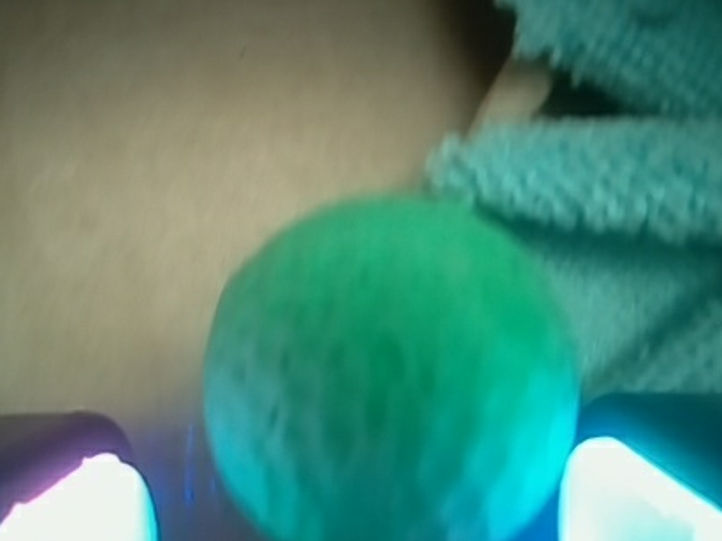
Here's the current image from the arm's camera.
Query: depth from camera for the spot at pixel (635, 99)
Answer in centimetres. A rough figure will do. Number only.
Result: 7
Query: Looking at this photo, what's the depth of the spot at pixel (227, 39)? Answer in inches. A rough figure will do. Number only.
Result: 3
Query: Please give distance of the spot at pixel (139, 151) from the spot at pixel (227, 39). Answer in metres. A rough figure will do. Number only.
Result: 0.02
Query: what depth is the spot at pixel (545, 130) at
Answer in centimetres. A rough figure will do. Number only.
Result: 7
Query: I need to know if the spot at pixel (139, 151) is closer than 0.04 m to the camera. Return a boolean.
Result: false
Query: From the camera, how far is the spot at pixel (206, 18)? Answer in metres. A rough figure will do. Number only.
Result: 0.08
